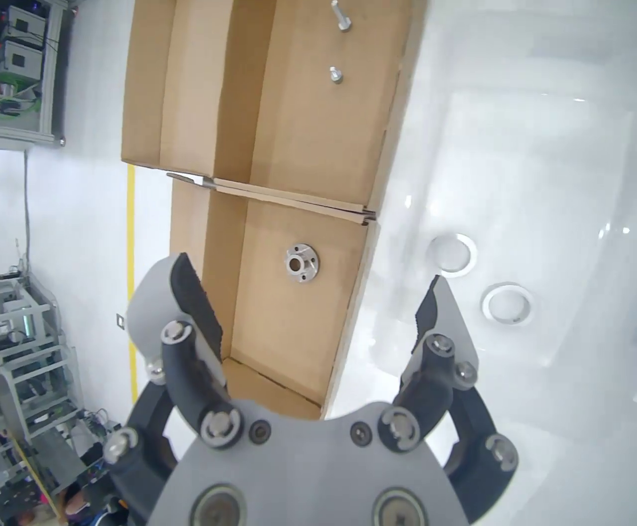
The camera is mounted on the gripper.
Point to a metal flange. (Use 'unknown' if it's out of view.)
(301, 264)
